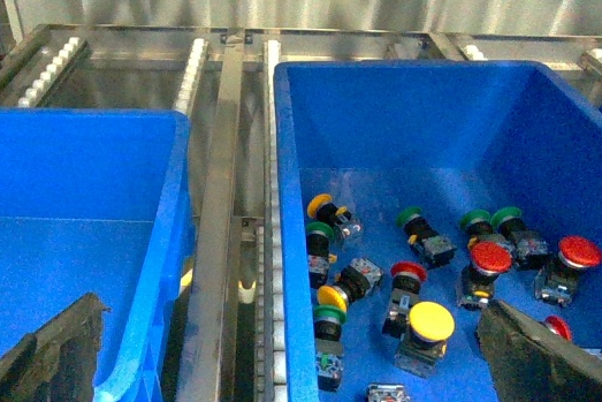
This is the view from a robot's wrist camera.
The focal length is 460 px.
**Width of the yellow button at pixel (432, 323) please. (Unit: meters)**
0.041 meters, roughly.

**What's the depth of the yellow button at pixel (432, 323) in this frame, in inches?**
Somewhere near 16.4 inches.

